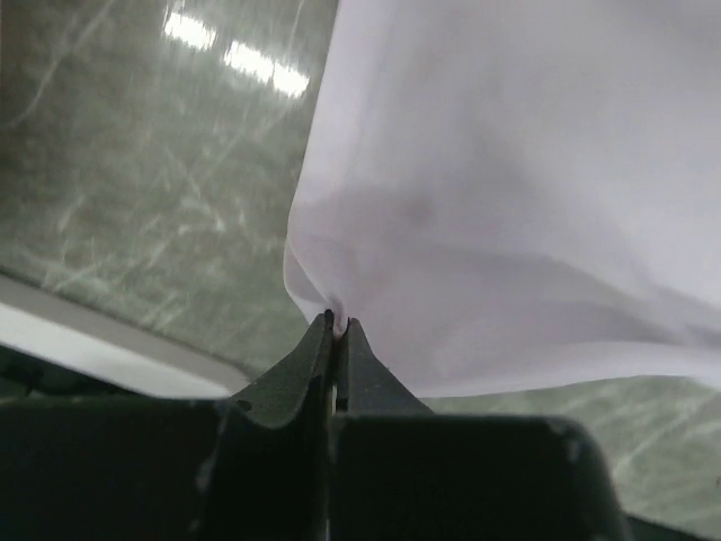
(1) Depth check: which is nearer the camera, the surface at (377, 296) or the surface at (119, 125)?
Solution: surface at (119, 125)
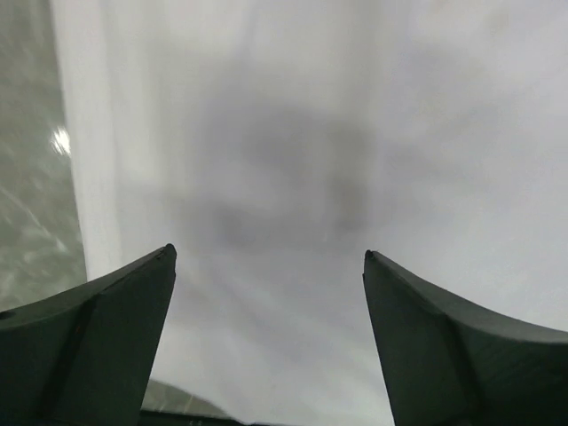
(2) Depth check: which is nearer the camera, the surface at (390, 188) or the surface at (406, 29)?
Solution: surface at (406, 29)
